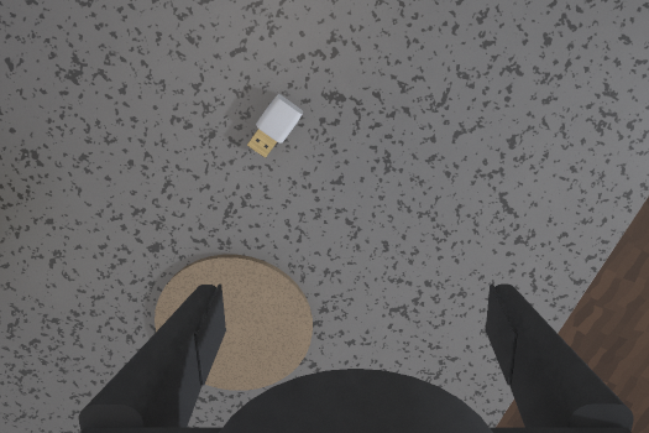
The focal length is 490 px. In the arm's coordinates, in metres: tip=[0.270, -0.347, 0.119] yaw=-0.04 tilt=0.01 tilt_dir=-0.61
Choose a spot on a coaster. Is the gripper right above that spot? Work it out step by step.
Coaster: at (252, 319)
Going straight down, the gripper lands at: (353, 174)
Gap right in the image ≈ -0.060 m
Gap up in the image ≈ -0.091 m
Image right, in the arm's axes = (cos(yaw), sin(yaw)) = (cos(-0.04), sin(-0.04)) = (0.999, -0.040)
Image up, in the arm's axes = (-sin(yaw), cos(yaw)) = (0.040, 0.999)
Move = gap right × image right + gap up × image up = -0.060 × (0.999, -0.040) + (-0.091) × (0.040, 0.999) = (-0.064, -0.089) m
Goal = tip + move = (0.270, -0.347) + (-0.064, -0.089) = (0.206, -0.436) m
Length of the move = √((-0.064)² + (-0.089)²) = 0.110 m
Lined up (within 0.02 m)? 0.110 ≥ 0.02, so no
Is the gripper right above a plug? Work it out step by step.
Plug: at (275, 125)
Going straight down, the gripper lands at: (353, 174)
Gap right in the image ≈ -0.040 m
Gap up in the image ≈ 0.030 m
Image right, in the arm's axes = (cos(yaw), sin(yaw)) = (cos(-0.04), sin(-0.04)) = (0.999, -0.040)
Image up, in the arm's axes = (-sin(yaw), cos(yaw)) = (0.040, 0.999)
Move = gap right × image right + gap up × image up = -0.040 × (0.999, -0.040) + 0.030 × (0.040, 0.999) = (-0.039, 0.032) m
Goal = tip + move = (0.270, -0.347) + (-0.039, 0.032) = (0.231, -0.315) m
Length of the move = √((-0.039)² + 0.032²) = 0.050 m
Lined up (within 0.02 m)? 0.050 ≥ 0.02, so no
